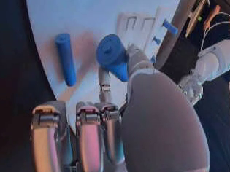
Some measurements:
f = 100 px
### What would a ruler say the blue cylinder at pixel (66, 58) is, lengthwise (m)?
Approx. 0.051 m.

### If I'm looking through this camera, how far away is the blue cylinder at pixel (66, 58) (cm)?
Approx. 8.5 cm.

